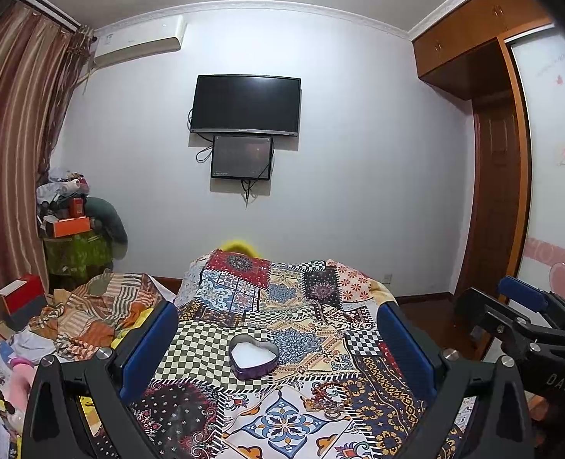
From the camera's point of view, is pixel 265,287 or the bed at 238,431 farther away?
pixel 265,287
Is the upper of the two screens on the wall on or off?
It looks off
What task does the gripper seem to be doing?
It seems to be reaching toward small items on the bed, perhaps to pick one up or put it in a container.
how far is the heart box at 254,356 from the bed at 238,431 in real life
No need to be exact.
about 19 cm
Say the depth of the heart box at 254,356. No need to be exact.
about 42 cm
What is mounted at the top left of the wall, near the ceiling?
An air conditioner
